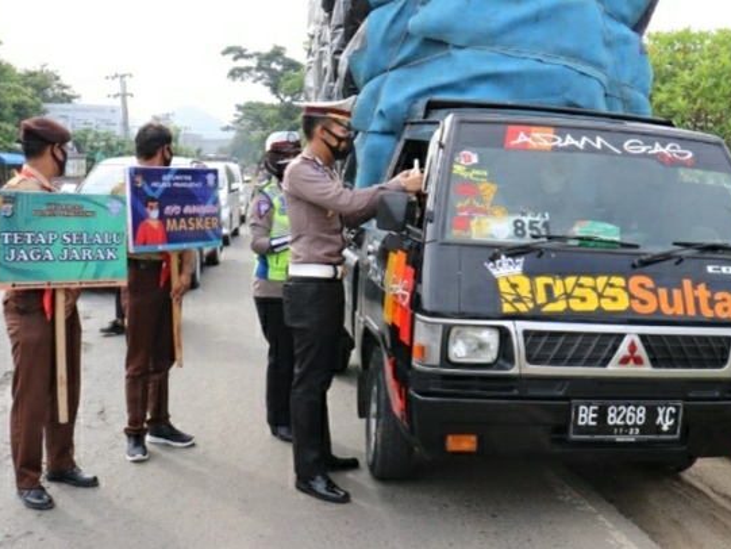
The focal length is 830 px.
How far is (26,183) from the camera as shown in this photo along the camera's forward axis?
4.11 m

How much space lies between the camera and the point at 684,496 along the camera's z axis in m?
4.41

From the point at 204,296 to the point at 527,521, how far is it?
24.7 ft

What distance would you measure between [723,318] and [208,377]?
172 inches

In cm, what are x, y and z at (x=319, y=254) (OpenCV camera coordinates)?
(-23, -10, 418)

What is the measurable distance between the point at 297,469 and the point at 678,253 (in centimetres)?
217

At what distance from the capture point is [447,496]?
14.0 feet

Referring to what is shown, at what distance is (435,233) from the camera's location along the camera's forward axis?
3.72 metres

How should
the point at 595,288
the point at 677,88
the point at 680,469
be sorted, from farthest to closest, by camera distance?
the point at 677,88 > the point at 680,469 > the point at 595,288

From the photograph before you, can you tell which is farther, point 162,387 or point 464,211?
point 162,387

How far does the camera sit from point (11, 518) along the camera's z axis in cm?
394

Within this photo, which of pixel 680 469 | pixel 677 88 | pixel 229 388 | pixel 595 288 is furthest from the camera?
pixel 677 88

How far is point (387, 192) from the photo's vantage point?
12.8 feet

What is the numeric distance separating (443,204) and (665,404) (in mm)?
1306

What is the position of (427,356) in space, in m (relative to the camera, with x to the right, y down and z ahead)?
(0.26, 0.34, 3.49)

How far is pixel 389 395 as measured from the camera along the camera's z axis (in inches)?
159

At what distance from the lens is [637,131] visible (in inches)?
164

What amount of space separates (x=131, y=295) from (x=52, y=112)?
6395 centimetres

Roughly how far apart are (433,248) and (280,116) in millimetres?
56983

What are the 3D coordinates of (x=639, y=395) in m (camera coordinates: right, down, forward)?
(1.18, 0.52, 3.54)

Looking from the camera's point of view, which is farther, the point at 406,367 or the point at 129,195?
the point at 129,195

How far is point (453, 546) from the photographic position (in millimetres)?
3696
